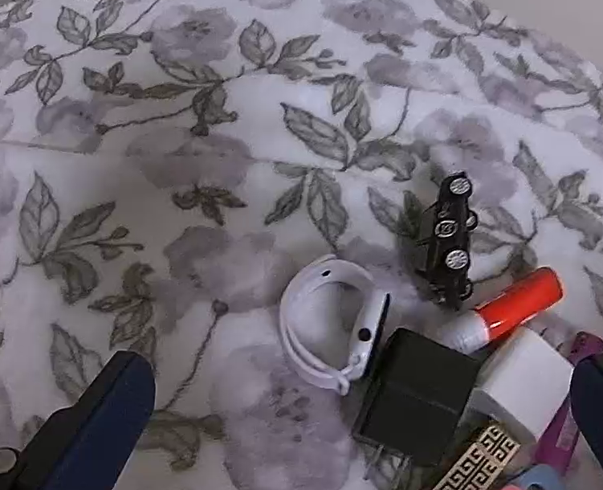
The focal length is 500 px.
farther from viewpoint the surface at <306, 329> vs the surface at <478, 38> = the surface at <478, 38>
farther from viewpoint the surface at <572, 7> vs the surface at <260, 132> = the surface at <572, 7>
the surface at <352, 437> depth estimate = 209 millimetres
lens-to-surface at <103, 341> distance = 218 millimetres
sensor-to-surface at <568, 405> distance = 210 millimetres
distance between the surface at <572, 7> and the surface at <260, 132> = 297 millimetres
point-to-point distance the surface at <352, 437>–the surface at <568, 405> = 109 millimetres
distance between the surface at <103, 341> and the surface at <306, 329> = 97 millimetres
